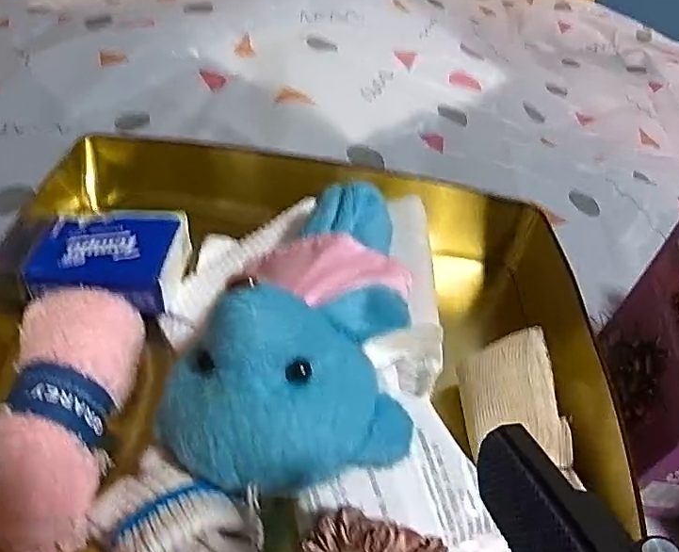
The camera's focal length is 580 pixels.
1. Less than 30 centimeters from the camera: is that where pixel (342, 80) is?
no
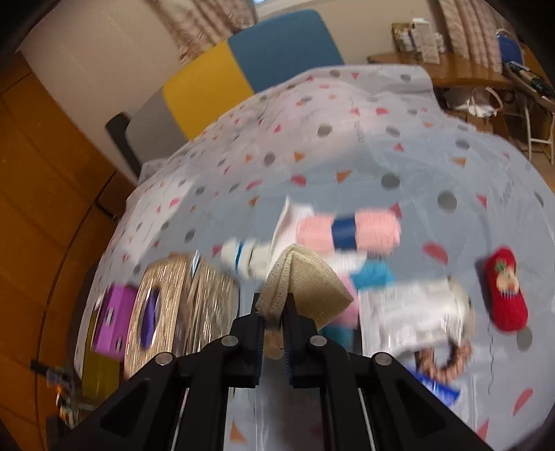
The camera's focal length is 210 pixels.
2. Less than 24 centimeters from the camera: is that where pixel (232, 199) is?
no
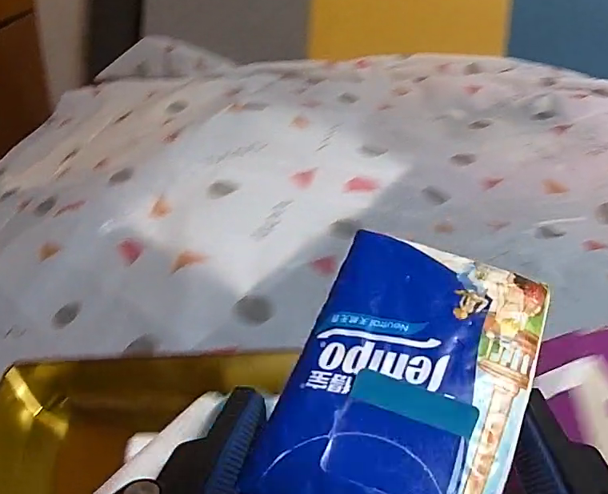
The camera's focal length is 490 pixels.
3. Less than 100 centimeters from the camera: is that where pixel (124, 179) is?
yes
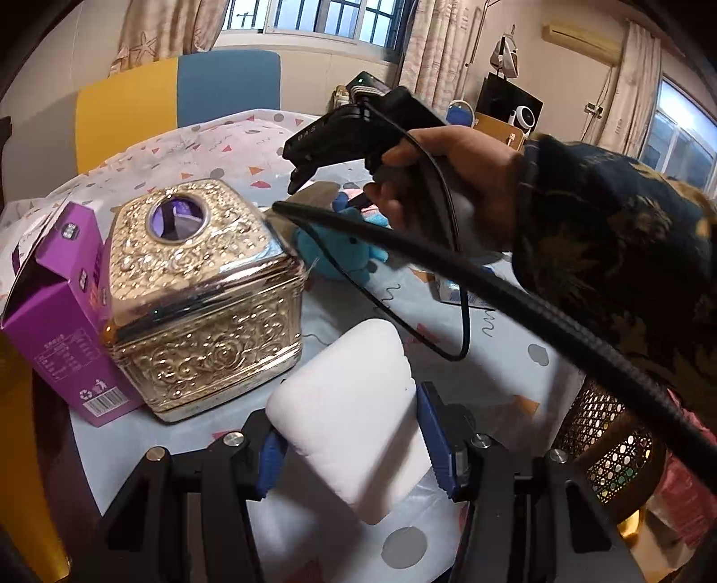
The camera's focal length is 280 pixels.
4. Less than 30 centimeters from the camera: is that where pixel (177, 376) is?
yes
